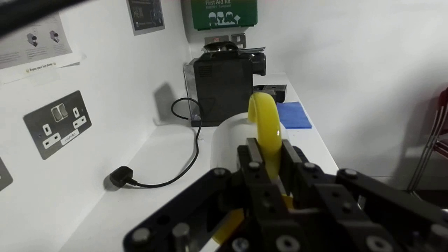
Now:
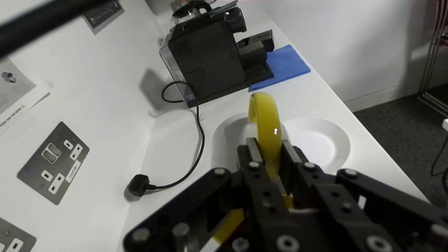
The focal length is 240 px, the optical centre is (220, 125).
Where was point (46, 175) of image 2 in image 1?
[46, 129]
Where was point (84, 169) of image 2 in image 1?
[80, 140]
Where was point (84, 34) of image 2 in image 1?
[126, 32]
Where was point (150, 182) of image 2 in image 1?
[133, 178]
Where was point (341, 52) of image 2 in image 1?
[342, 128]
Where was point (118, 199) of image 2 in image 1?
[96, 184]
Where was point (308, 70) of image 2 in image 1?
[310, 127]
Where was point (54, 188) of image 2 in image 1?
[48, 144]
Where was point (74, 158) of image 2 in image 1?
[75, 126]
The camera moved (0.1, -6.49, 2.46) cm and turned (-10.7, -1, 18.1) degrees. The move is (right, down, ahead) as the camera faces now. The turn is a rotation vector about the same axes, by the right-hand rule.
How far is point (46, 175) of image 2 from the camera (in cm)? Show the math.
In image 1: (46, 129)
Lens distortion: small
Without the rotation = (46, 129) rotated by (10.7, 1, -18.1) degrees = (56, 137)
Disparity in y = 137 - 175 = -38 px
Pixels from centre = 137 - 125 = 12 px
Depth = (focal length * move down - pixels from centre * move ahead) / disparity = (240 * (-6.49) - 12 * 2.46) / (-38) = (-1557.6 - 29.52) / (-38) = -1587.12 / (-38) = 41.8 cm
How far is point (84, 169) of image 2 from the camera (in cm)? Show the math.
In image 1: (80, 140)
Lens distortion: small
Without the rotation = (80, 140) rotated by (10.7, 1, -18.1) degrees = (91, 137)
Disparity in y = 137 - 169 = -32 px
Pixels from centre = 137 - 125 = 12 px
Depth = (focal length * move down - pixels from centre * move ahead) / disparity = (240 * (-6.49) - 12 * 2.46) / (-32) = (-1557.6 - 29.52) / (-32) = -1587.12 / (-32) = 49.6 cm
